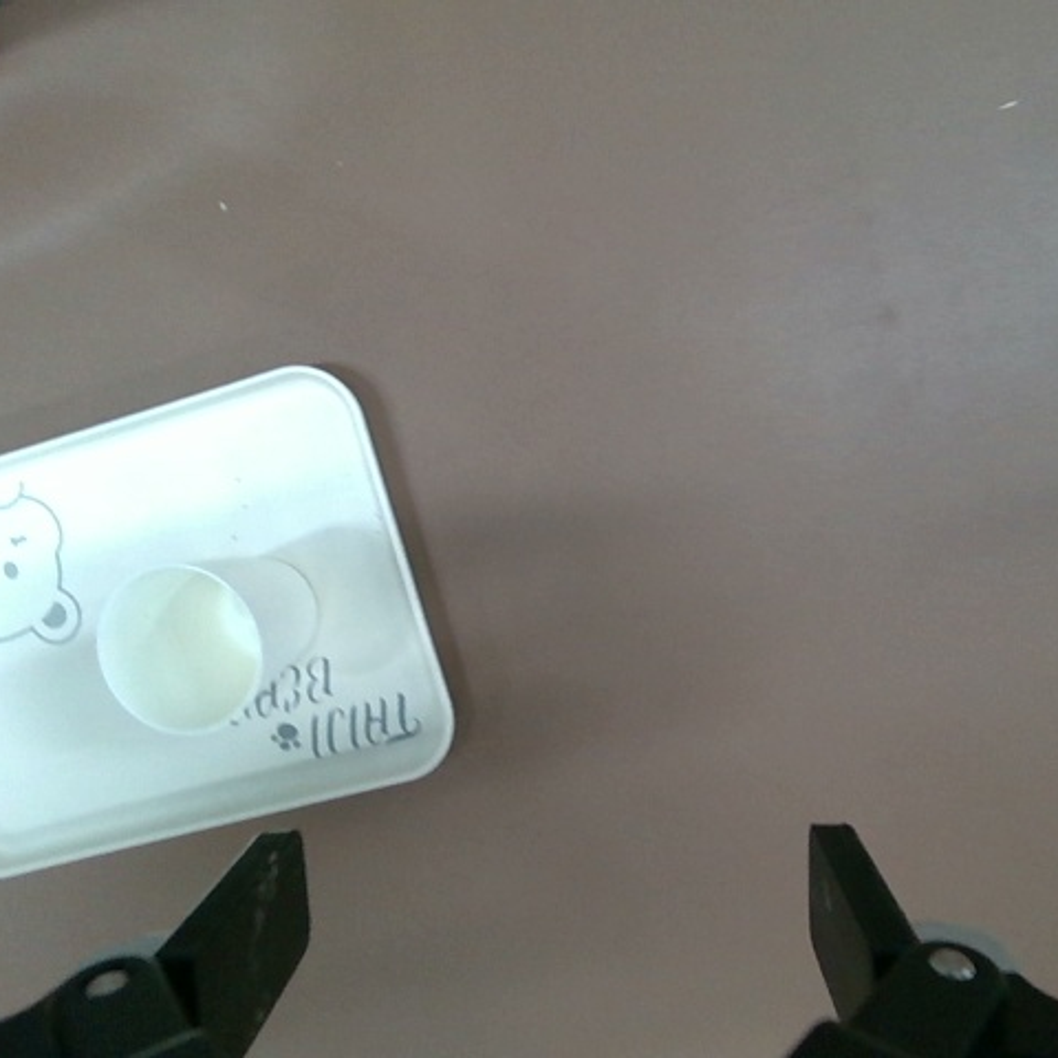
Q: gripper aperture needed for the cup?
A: about 3.7 inches
